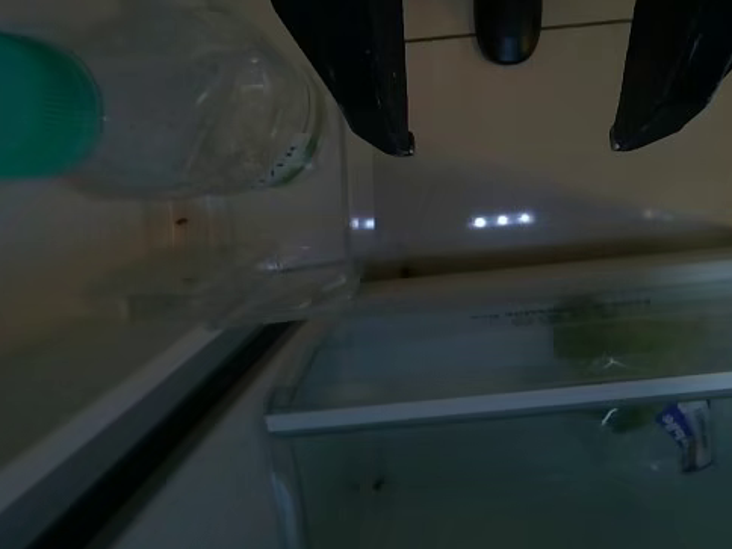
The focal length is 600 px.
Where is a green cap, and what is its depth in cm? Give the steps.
Pixel: (35, 93)
Endpoints: (37, 41), (37, 176)
Apparent size = 176 - 41 = 135 px
Real size ~ 3.0 cm
Distance from the camera = focal length * real size / apparent size = 600 * 3.0 / 135 = 13.3 cm
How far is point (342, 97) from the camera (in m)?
0.089
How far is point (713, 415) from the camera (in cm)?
53.7
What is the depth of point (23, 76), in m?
0.125
